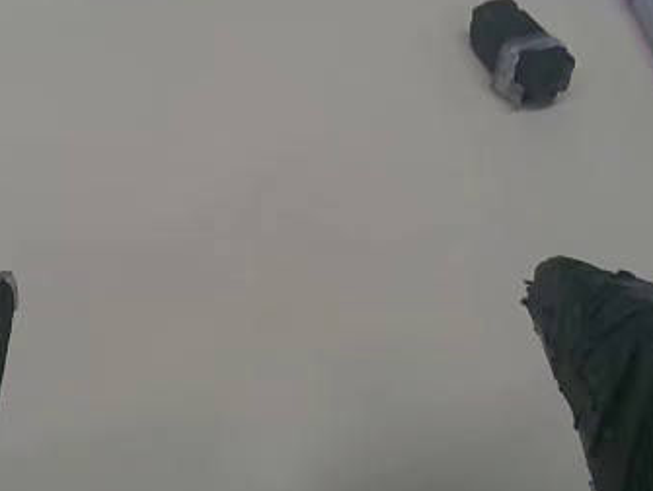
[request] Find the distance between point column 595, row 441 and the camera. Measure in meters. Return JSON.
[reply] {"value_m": 0.093}
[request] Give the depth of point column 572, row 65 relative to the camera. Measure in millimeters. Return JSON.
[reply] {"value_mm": 239}
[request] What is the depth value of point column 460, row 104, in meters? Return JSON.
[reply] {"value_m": 0.249}
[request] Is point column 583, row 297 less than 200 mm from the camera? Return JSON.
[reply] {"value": true}
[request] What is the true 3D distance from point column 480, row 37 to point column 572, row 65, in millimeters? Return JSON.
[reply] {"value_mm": 29}
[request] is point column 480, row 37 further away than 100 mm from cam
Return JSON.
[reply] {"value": true}
